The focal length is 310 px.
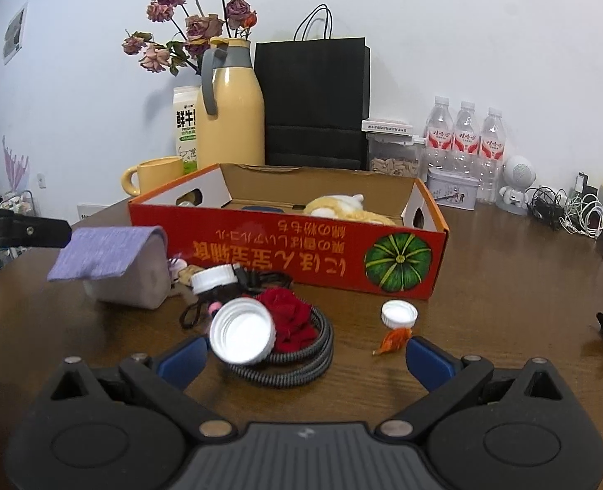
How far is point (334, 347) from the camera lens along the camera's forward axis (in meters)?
0.216

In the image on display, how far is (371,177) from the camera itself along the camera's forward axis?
17.73 inches

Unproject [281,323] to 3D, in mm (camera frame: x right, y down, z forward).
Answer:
(-14, 52, 201)

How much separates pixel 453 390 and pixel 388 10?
77.9 centimetres

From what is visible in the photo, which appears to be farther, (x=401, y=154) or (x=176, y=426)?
(x=401, y=154)

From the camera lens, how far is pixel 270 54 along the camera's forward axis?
0.587 metres

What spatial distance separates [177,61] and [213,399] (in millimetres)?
713

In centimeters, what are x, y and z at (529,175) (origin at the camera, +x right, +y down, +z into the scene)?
(49.9, -16.5, 53.1)

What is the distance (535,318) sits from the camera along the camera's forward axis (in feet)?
0.778

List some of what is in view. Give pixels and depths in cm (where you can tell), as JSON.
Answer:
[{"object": "plush toy", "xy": [344, 211]}, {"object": "large white cap", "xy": [243, 331], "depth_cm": 18.0}, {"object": "orange scrap", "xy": [394, 340], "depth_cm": 20.8}, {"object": "red fabric flower", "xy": [288, 319], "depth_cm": 20.5}, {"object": "small white cap", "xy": [399, 313], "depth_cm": 23.5}, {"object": "coiled grey cable", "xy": [307, 368]}]

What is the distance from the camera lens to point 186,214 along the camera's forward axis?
286 millimetres

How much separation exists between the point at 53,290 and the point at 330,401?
0.322 metres

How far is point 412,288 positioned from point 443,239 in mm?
54

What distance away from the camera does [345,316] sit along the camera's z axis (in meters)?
0.248

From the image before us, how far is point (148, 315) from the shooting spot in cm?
23.9

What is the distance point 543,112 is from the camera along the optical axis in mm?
513

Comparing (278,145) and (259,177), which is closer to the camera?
(259,177)
